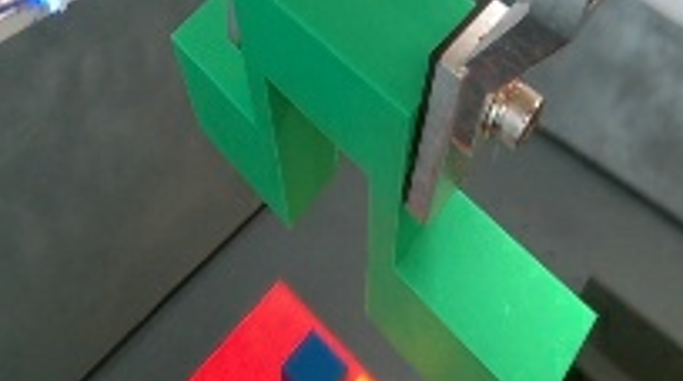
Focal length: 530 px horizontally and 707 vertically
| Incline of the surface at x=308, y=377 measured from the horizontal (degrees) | 2 |
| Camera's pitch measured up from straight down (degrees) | 44 |
